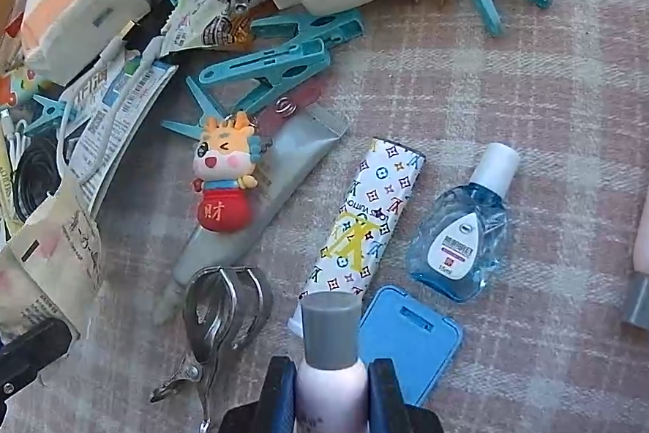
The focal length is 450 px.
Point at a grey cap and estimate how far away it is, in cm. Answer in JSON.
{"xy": [332, 334], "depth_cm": 10.4}
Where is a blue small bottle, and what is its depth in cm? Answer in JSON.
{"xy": [464, 234], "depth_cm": 13.4}
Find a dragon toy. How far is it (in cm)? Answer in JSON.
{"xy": [222, 176], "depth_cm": 16.4}
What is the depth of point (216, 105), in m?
0.19
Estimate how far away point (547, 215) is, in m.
0.14
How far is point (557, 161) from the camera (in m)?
0.14
